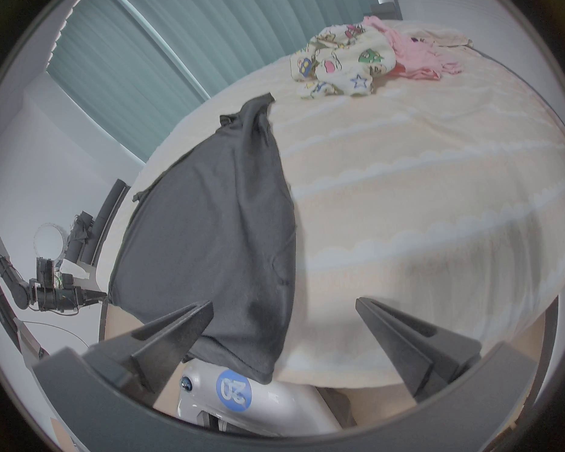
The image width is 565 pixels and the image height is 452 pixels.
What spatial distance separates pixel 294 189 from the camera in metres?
0.165

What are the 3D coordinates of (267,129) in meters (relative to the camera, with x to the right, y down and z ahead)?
(-0.025, -0.161, 0.236)

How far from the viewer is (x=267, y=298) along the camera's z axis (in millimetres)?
111

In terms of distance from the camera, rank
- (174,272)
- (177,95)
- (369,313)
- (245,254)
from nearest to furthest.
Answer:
(369,313), (245,254), (174,272), (177,95)

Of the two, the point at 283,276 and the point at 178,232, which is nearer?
the point at 283,276

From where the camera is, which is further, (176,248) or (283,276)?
(176,248)

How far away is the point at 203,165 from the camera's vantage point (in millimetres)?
264

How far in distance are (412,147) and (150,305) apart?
374 mm

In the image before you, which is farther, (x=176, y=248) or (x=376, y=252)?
(x=176, y=248)

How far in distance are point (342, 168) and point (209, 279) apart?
17.3cm

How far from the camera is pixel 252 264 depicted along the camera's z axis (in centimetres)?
12.8

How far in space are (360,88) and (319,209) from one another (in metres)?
0.210

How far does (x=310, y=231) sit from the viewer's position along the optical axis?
135 mm

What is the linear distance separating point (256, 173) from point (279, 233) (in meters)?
0.095

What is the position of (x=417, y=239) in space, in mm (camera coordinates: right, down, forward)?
(99, 10, 94)

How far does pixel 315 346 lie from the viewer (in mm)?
93

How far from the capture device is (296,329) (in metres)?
0.104

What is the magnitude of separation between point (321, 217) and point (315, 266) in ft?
0.142

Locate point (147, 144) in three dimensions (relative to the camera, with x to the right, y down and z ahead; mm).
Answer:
(-1883, -1134, 1606)

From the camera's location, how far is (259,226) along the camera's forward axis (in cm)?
14.1

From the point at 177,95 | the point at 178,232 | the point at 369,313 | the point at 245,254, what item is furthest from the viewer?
the point at 177,95

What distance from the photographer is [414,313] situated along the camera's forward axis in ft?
0.254

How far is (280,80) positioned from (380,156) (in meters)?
0.489
